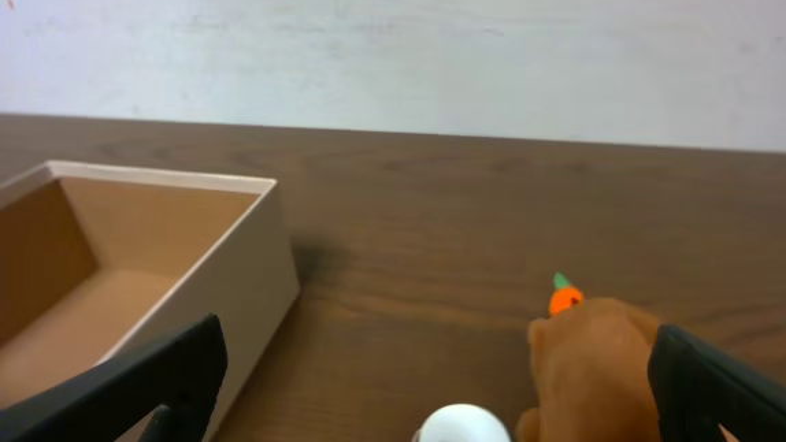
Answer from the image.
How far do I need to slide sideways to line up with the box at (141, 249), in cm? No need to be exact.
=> 23 left
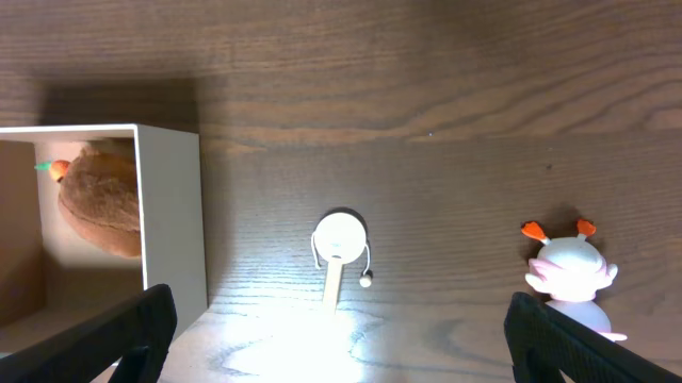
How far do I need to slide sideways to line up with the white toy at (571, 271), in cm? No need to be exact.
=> 20 right
